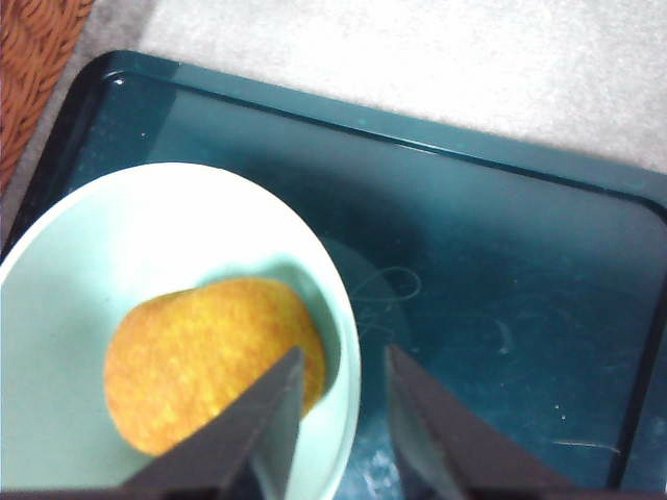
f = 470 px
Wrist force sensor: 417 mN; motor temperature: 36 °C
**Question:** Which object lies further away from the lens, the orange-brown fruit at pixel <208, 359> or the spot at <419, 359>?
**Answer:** spot at <419, 359>

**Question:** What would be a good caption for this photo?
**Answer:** A gripper reaches toward a golden-orange item in a pale bowl.

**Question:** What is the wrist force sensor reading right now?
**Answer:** 417 mN

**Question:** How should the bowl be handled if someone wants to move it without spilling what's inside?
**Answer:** Keep it level and lift gently.

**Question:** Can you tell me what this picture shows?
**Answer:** A robot's gripper is held over a pale bowl with a lumpy golden-orange item inside, on a dark teal tray resting on a grey surface.

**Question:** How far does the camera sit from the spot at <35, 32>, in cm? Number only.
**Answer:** 19.9

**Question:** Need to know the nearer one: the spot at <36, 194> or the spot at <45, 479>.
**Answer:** spot at <45, 479>

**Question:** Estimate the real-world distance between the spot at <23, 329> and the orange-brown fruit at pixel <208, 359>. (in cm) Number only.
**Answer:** 6.9

